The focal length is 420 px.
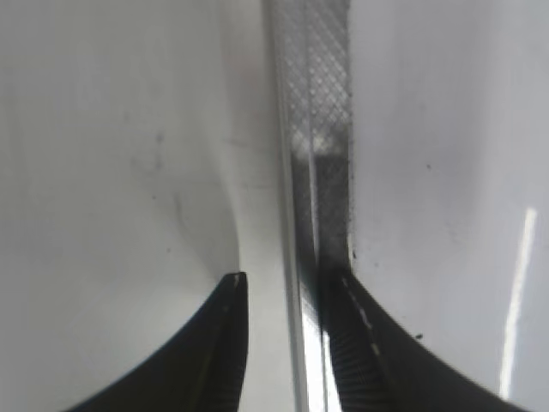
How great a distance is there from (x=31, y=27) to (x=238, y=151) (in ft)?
0.192

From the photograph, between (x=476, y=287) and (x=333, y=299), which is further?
(x=476, y=287)

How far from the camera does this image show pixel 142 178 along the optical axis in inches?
4.61

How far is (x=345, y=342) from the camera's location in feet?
0.322

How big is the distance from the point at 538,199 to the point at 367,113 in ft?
0.189

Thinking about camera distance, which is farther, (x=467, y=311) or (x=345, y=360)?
(x=467, y=311)

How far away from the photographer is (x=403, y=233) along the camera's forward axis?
0.406 feet

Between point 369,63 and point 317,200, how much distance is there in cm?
3.8

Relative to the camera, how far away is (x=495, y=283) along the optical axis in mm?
131

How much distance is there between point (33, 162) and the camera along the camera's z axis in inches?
4.48

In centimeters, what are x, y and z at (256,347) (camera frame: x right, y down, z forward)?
(-0.6, 5.0, 13.7)

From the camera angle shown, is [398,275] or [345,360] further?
[398,275]

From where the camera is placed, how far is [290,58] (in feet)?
0.354

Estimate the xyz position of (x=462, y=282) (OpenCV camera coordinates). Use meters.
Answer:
(0.058, 0.028, 0.130)

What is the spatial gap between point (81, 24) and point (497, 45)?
105mm

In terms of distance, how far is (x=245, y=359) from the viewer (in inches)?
4.40

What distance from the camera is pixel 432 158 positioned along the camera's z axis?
0.117 m

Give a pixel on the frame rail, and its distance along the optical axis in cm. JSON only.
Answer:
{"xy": [317, 129], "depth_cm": 11.3}
